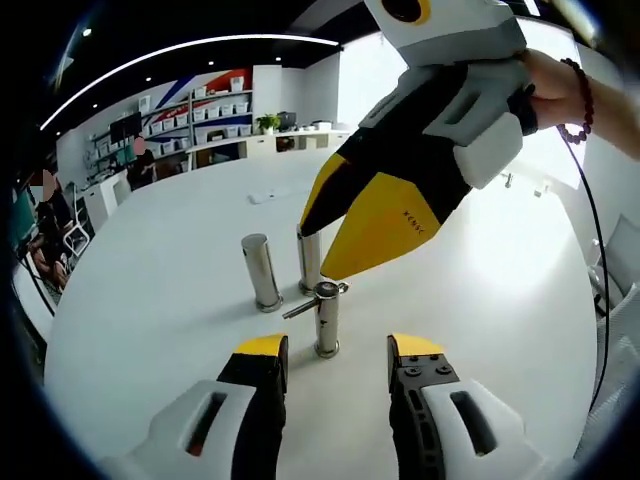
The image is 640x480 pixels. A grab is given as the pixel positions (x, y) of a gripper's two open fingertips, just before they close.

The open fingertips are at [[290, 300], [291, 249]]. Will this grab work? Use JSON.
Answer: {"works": false, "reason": "slips"}

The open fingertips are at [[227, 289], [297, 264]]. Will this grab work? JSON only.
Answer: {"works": false, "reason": "blocked"}

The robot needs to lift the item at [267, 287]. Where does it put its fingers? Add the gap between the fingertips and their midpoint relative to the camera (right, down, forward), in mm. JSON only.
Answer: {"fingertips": [[232, 268], [293, 277]], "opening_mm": 55, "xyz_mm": [-58, 23, 161]}

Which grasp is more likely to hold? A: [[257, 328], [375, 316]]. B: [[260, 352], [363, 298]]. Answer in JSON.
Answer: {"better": "A", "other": "blocked"}

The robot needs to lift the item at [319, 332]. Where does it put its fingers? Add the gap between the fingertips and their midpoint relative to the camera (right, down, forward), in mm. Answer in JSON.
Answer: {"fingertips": [[249, 337], [379, 308]], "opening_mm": 86, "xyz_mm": [-10, 50, 124]}

